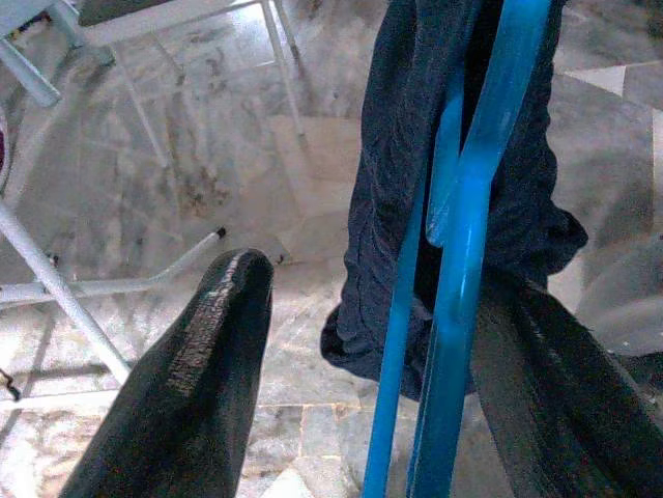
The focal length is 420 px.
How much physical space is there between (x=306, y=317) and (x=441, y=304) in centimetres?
83.7

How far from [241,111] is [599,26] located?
102.4cm

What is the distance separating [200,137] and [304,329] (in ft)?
2.318

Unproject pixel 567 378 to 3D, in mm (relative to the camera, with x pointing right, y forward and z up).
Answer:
(35, 62, -19)

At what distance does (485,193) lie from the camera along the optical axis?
0.263 feet

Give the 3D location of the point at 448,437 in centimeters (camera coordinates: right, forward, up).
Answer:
(2.0, 7.5, -3.4)

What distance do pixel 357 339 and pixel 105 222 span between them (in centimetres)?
108.9

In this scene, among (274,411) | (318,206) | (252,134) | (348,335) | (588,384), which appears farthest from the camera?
(252,134)

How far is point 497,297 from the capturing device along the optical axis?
8.0 cm

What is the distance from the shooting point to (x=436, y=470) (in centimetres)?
7.4

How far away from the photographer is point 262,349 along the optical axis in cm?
9.0

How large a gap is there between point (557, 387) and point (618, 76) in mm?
1257

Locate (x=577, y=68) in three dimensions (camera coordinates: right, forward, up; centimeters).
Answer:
(62.3, 106.6, 45.9)

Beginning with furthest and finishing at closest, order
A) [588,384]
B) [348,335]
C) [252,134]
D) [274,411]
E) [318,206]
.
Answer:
[252,134], [318,206], [274,411], [348,335], [588,384]

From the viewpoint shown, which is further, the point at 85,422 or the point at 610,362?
the point at 85,422

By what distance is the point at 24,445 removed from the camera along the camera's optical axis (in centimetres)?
89.7

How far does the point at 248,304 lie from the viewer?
77 mm

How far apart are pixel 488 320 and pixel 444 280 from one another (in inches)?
0.53

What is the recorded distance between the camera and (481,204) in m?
0.079

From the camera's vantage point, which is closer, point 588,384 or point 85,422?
point 588,384

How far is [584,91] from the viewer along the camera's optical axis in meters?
1.028

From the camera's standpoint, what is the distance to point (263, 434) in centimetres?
80.5

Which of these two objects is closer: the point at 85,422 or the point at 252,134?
the point at 85,422
